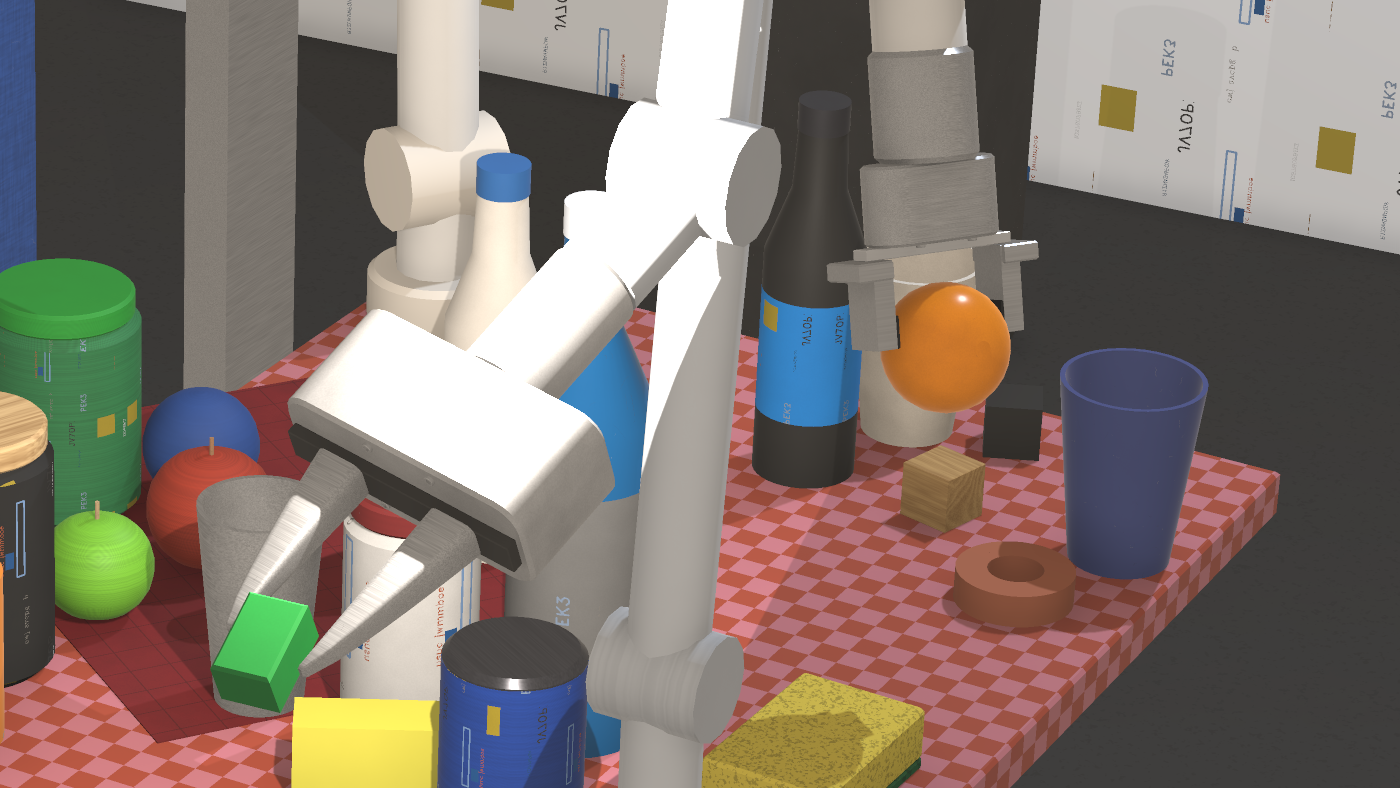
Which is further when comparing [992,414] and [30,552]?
[992,414]

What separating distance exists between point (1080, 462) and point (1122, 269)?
2.136 metres

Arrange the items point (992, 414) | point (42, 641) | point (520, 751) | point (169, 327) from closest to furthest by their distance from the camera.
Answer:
point (520, 751)
point (42, 641)
point (992, 414)
point (169, 327)

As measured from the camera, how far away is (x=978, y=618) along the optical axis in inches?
115.67

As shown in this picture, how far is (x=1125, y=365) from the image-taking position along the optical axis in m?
3.007

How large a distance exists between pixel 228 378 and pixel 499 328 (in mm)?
2037

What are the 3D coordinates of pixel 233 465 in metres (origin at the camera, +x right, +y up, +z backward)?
(-0.257, -0.039, -2.922)

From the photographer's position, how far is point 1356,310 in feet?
16.488

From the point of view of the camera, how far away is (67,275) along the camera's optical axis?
9.761 ft

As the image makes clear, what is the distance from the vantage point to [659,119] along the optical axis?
230.8 centimetres

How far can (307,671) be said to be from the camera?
7.167ft

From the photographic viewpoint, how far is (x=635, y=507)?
2726mm

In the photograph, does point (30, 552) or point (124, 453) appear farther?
point (124, 453)

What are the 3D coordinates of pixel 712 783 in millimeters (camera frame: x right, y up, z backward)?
(6, -199, -2713)

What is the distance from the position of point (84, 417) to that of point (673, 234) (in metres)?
0.743

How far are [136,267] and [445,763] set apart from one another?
2.377 meters

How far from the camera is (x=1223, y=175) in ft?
17.030
